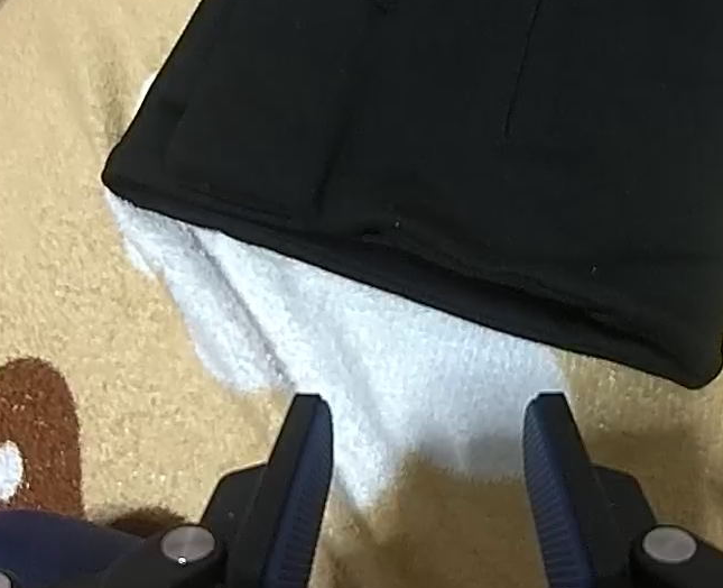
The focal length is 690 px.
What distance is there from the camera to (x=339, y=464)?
0.659 ft

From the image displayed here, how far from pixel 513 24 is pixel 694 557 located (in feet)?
0.642

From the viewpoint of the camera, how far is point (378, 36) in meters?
0.225

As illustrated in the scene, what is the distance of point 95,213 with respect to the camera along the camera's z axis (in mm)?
241

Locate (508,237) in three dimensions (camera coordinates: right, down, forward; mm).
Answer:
(43, -16, 197)

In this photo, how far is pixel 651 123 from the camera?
207mm

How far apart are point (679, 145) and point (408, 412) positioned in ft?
0.403

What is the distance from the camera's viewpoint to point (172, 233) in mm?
232

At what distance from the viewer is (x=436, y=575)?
7.36 inches

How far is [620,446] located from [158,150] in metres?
0.177

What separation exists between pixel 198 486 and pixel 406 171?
0.380ft

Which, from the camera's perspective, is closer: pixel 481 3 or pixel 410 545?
pixel 410 545

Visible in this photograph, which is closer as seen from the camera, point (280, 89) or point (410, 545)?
point (410, 545)

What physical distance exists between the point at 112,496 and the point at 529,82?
7.50 inches

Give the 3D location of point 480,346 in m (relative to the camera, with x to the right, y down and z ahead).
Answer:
(0.037, 0.016, 0.211)

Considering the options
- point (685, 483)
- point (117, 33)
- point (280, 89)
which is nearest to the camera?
point (685, 483)

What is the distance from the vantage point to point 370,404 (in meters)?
0.207

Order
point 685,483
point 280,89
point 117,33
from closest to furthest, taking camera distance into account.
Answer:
1. point 685,483
2. point 280,89
3. point 117,33

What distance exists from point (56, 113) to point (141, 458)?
0.146 metres

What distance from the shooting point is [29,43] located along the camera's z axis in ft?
0.902

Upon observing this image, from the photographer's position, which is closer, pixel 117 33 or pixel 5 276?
pixel 5 276

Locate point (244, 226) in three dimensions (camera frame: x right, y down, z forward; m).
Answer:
(-0.038, -0.022, 0.224)

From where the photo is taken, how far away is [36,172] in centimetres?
25.1
